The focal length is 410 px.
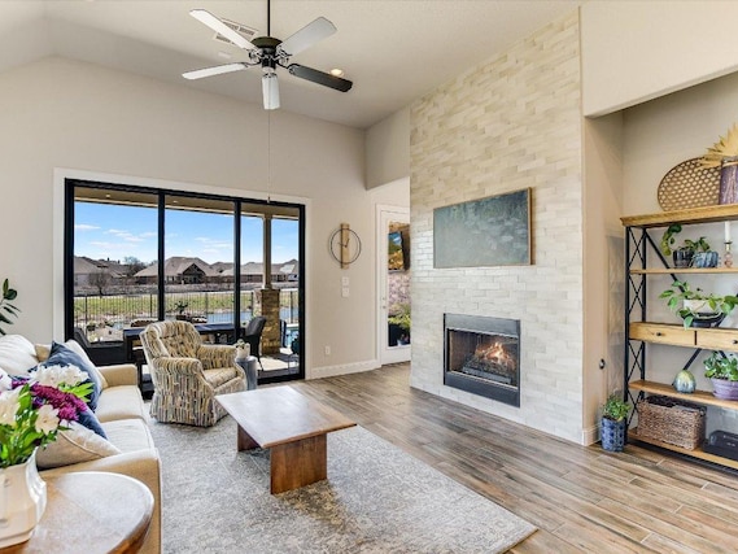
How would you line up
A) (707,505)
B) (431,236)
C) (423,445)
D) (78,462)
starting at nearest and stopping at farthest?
(78,462) < (707,505) < (423,445) < (431,236)

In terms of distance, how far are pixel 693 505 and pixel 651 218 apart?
1987 millimetres

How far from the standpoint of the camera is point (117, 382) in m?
3.45

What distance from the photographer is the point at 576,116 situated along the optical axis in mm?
3474

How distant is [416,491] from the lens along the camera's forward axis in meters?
2.63

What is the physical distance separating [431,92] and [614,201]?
241 cm

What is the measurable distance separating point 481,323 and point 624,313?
1.24 meters

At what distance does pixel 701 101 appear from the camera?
3395 millimetres

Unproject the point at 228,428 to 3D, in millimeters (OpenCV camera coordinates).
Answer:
(-1269, 1369, 3634)

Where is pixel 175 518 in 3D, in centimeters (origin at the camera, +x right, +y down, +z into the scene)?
(-110, 137, 227)

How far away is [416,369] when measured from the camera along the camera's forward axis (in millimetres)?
5108

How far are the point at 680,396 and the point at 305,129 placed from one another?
16.4ft

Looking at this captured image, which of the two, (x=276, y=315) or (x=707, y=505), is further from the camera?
(x=276, y=315)

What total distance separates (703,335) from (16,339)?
5.03 m

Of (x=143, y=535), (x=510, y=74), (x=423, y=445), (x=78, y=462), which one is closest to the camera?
(x=143, y=535)

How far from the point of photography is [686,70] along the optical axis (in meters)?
2.90

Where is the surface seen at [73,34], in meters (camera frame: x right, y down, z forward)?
(-2.71, -2.22, 3.62)

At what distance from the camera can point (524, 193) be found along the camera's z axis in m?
3.84

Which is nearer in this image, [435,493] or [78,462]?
[78,462]

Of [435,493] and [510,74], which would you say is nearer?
[435,493]

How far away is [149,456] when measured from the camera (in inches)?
69.0

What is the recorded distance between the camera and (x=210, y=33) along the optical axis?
11.9 feet

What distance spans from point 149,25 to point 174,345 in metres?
2.97
